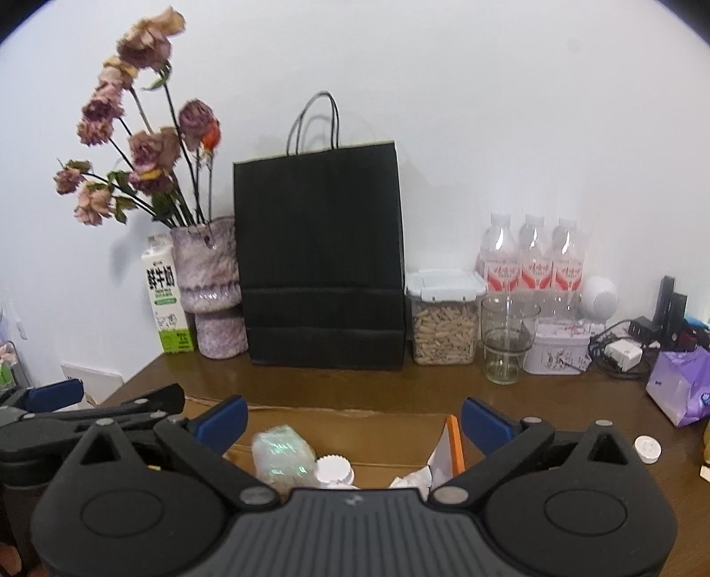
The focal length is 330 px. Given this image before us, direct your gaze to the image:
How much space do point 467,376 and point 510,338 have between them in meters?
0.09

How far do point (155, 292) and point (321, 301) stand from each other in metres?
0.35

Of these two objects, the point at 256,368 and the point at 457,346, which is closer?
the point at 457,346

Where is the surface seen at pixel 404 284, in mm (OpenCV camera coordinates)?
(73, -54, 486)

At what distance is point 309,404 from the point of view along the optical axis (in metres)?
0.44

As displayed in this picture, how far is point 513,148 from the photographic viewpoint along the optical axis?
45.3 cm

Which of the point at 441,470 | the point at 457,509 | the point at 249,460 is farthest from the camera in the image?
the point at 249,460

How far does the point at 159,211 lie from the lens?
1.550 ft

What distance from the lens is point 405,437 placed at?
302 mm

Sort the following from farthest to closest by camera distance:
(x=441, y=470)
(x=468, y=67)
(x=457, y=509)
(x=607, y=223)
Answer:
(x=607, y=223)
(x=468, y=67)
(x=441, y=470)
(x=457, y=509)

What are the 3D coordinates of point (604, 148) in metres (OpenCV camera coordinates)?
(0.447, -0.310, 0.407)

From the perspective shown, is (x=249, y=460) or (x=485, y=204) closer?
(x=249, y=460)

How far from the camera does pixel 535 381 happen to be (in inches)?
17.16

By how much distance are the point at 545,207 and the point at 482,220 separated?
0.12m

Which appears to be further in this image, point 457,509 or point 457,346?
point 457,346

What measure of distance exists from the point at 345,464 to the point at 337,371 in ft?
0.72

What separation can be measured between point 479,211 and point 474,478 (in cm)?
52.8

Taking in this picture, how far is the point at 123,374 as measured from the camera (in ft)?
2.72

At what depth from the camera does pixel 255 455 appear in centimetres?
27.5

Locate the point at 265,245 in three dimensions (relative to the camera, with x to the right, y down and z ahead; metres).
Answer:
(-0.138, -0.115, 0.483)

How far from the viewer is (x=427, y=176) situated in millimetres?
503

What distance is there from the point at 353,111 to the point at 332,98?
48 mm

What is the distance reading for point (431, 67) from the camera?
1.382 feet
